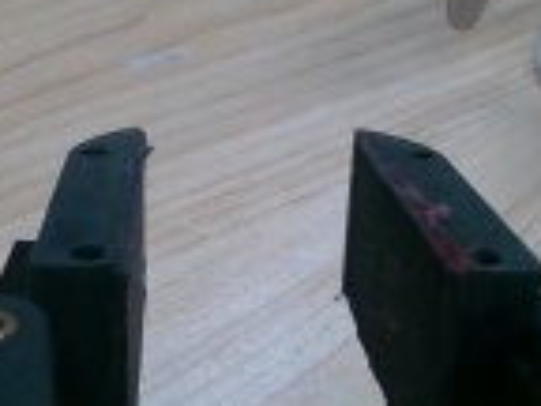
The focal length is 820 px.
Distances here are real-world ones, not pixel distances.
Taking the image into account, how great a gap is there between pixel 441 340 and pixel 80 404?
3.5cm

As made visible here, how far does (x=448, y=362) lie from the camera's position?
79 mm

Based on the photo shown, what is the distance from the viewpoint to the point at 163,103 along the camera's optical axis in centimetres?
21.0

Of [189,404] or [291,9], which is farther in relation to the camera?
[291,9]

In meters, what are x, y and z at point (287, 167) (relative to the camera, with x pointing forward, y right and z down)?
(0.199, 0.003, -0.009)

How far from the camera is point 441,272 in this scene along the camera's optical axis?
3.08 inches

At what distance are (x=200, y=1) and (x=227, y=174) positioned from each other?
2.98 inches

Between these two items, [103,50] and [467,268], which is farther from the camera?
[103,50]

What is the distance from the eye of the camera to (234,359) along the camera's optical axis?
6.25 inches

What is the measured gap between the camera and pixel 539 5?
0.882 feet

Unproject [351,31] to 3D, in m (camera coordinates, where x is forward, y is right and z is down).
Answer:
(0.245, 0.023, -0.051)

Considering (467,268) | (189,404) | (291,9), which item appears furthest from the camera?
(291,9)

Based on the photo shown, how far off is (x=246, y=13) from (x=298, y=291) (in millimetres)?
105

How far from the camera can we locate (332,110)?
0.711 ft

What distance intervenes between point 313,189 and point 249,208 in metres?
0.017

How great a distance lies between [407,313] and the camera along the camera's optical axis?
0.087 meters

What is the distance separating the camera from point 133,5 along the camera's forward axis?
24.0 centimetres

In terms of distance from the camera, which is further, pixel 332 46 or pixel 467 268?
pixel 332 46

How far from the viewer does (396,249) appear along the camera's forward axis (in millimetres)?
90

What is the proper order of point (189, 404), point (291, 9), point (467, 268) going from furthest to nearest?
point (291, 9)
point (189, 404)
point (467, 268)

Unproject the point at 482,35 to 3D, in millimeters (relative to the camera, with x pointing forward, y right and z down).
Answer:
(251, 63, -50)

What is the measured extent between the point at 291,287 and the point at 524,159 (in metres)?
0.077
